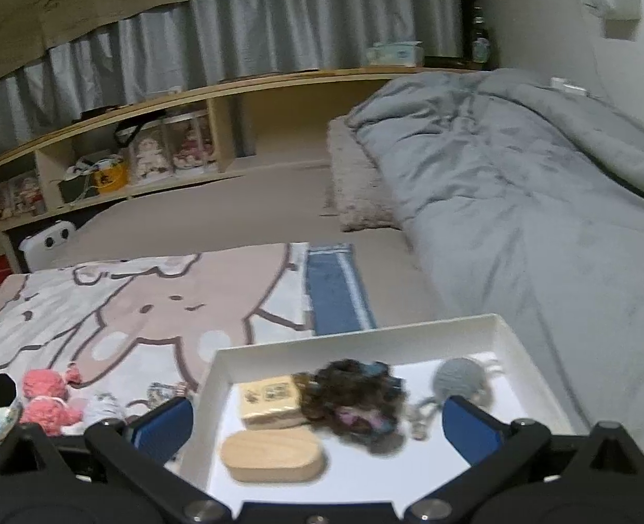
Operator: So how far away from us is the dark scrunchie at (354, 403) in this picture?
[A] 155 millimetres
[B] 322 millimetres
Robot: B
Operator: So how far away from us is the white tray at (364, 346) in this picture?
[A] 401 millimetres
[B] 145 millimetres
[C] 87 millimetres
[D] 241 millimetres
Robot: A
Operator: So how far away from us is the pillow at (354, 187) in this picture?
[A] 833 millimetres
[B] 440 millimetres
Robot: A
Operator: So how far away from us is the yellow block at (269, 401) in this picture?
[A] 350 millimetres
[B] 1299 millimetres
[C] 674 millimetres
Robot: A
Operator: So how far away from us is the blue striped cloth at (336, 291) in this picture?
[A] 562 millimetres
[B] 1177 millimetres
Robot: A
